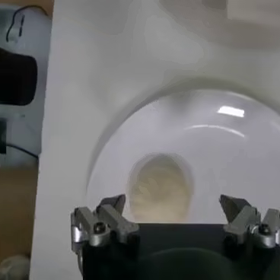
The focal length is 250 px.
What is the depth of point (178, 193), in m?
0.337
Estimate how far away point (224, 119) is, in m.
0.332
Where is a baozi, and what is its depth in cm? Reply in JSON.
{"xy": [160, 184], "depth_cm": 33.5}
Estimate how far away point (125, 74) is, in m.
0.347
